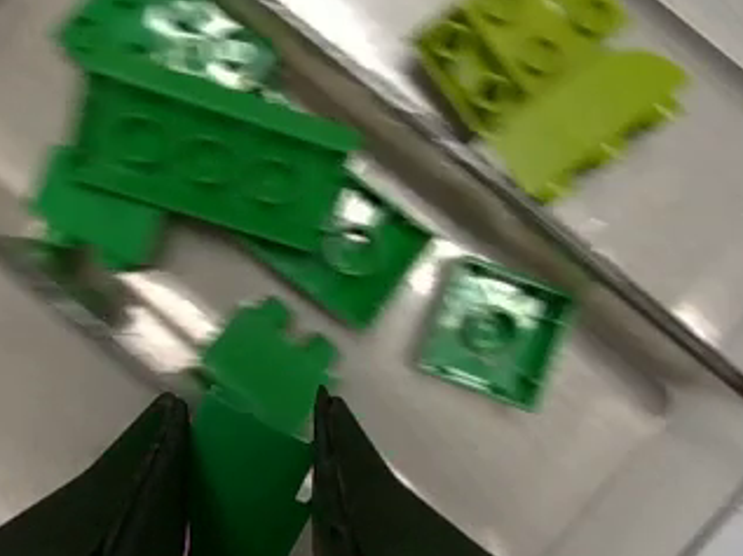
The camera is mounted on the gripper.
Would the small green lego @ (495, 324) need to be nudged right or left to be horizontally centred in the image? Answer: left
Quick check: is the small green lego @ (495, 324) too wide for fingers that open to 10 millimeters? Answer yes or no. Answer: yes
